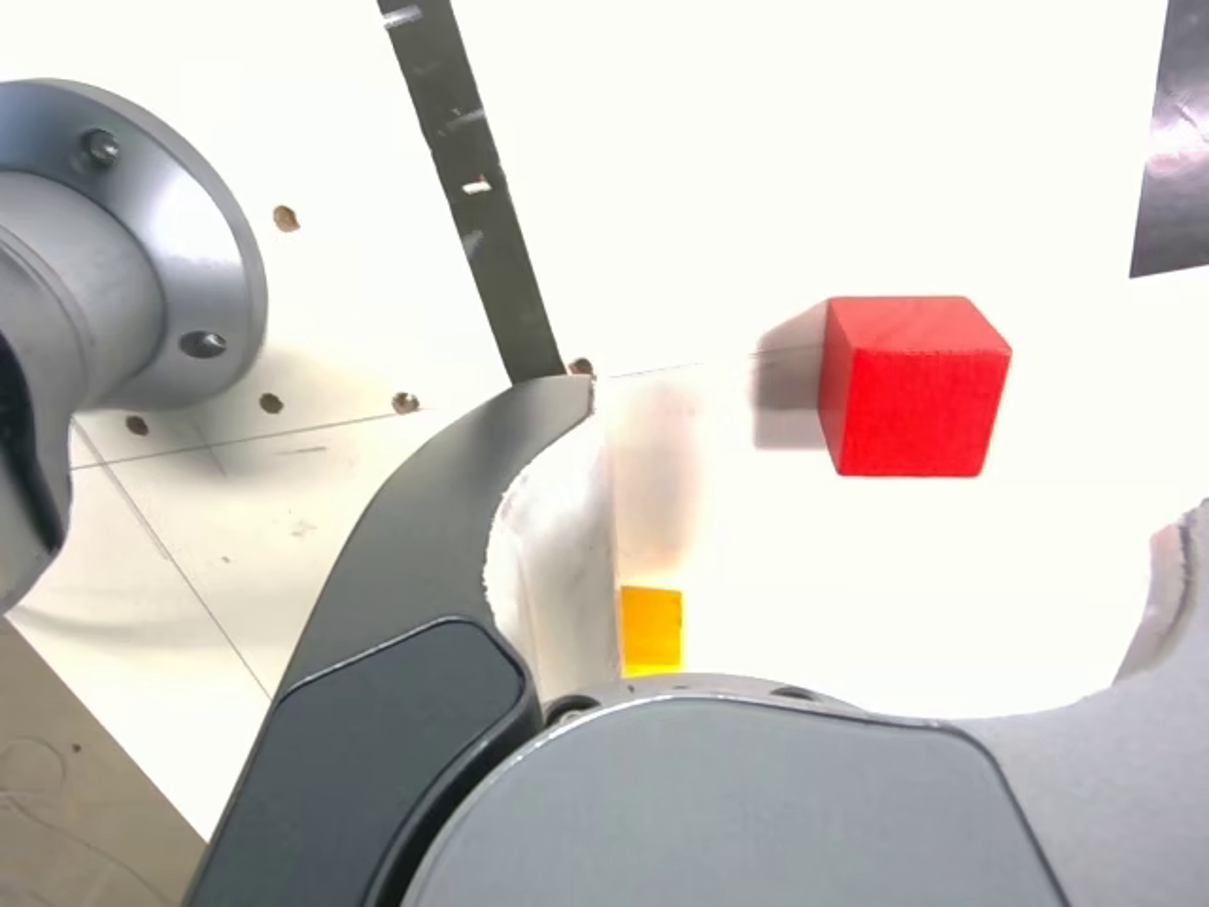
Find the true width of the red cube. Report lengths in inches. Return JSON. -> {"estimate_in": 2.0}
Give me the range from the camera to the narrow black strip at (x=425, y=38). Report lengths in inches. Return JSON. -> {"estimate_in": 7.8}
